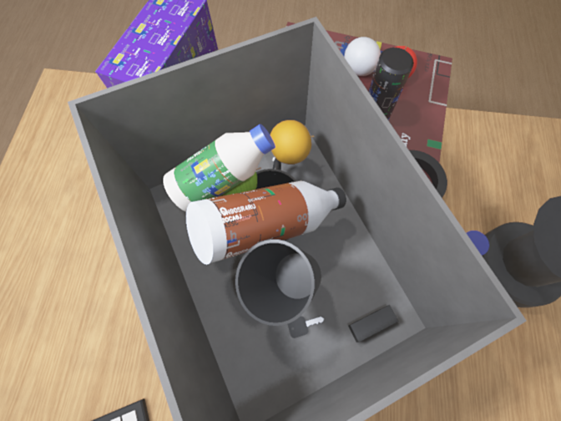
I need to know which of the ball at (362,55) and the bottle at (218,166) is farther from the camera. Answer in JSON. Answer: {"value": "ball"}
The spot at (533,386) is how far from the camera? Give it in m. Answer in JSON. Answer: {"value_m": 0.471}
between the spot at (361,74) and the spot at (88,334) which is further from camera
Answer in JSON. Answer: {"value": "spot at (361,74)"}
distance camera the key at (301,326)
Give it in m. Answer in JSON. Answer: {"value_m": 0.501}
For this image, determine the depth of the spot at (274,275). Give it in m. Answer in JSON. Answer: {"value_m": 0.453}
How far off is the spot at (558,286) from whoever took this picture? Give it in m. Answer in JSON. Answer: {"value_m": 0.485}
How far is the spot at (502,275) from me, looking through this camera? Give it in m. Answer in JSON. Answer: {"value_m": 0.492}
